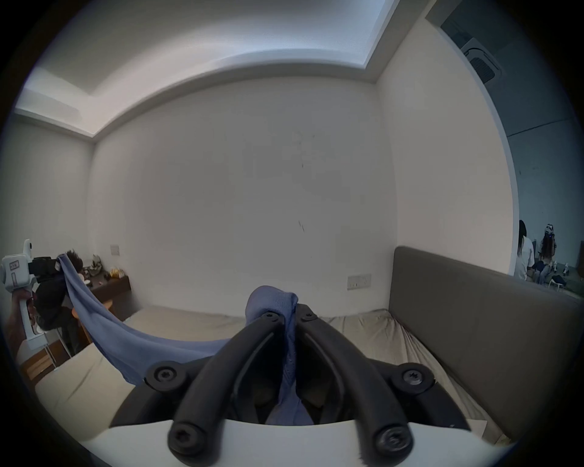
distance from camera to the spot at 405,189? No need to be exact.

Around 94 cm.

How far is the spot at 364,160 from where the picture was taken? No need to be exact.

It's 103 cm away.

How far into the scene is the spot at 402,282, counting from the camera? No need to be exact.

Roughly 91 cm.

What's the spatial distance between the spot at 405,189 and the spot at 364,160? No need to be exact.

Somewhere around 33 cm.

